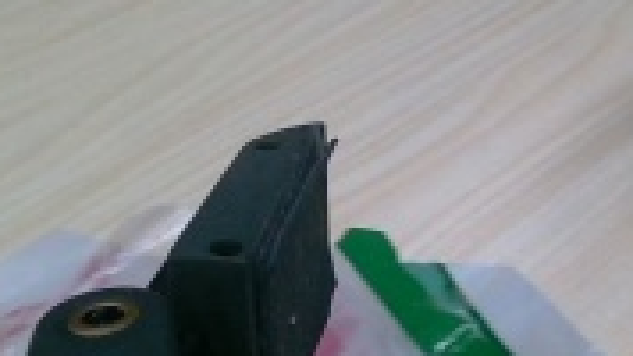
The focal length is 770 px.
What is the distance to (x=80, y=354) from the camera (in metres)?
0.071

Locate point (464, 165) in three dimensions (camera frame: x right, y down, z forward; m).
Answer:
(0.053, -0.004, 0.273)

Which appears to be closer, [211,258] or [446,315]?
[211,258]

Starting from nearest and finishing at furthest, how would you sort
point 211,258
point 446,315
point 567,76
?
point 211,258 < point 446,315 < point 567,76

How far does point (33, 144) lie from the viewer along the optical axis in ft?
1.013

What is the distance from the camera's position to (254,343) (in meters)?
0.078

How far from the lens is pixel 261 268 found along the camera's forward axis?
77mm

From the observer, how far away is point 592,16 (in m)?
0.327

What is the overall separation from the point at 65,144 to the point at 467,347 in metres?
0.214

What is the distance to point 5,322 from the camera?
0.597 feet

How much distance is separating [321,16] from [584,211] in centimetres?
15.4

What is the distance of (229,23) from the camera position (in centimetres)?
35.2

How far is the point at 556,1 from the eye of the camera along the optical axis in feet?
1.104

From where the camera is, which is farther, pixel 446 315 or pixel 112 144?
pixel 112 144

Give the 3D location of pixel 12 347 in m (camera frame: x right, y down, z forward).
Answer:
(-0.061, 0.035, 0.170)

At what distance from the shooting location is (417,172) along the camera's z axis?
27.3cm

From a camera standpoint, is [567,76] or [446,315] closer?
[446,315]

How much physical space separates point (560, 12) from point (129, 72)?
185 mm

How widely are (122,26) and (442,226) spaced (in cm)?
18.1

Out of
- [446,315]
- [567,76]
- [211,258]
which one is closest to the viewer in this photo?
[211,258]

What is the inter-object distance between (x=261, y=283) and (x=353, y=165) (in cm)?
20.5

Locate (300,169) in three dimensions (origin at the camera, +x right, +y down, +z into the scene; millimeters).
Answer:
(-2, -1, 93)
